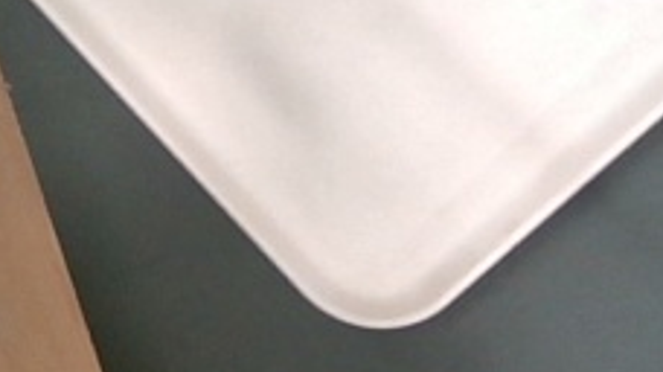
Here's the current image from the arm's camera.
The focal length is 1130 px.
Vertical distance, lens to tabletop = 14 inches.
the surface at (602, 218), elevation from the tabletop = 0 inches.
